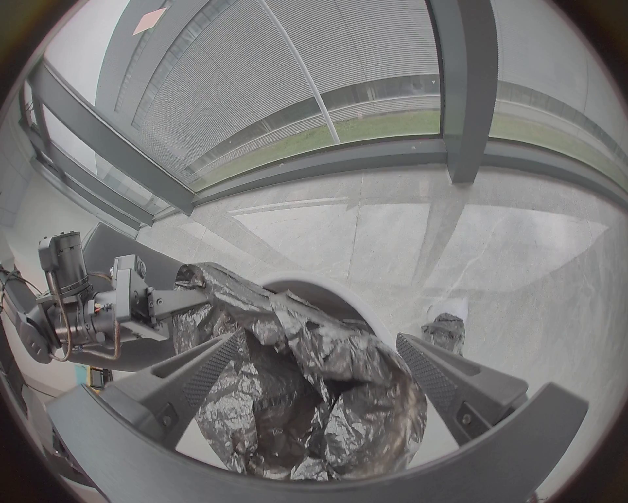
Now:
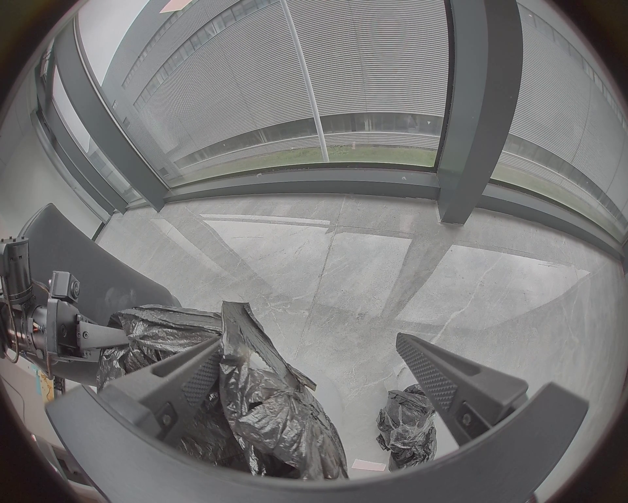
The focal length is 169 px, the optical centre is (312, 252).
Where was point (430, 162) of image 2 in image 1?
[436, 128]
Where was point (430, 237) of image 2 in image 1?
[444, 197]
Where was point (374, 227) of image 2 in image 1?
[393, 195]
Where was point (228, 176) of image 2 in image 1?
[251, 172]
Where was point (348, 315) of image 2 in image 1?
[381, 271]
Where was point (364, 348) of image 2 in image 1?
[397, 297]
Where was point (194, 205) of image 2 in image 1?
[223, 203]
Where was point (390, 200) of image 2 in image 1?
[404, 169]
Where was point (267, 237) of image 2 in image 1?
[300, 218]
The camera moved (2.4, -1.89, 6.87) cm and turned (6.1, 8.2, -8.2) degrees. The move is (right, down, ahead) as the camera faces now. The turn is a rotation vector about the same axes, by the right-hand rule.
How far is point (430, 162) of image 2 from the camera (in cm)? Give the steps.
In image 1: (436, 128)
Lens distortion: too large to triangulate
Depth by eye ≈ 37.4 cm
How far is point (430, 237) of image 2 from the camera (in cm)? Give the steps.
In image 1: (444, 197)
Lens distortion: too large to triangulate
Depth by eye ≈ 34.1 cm
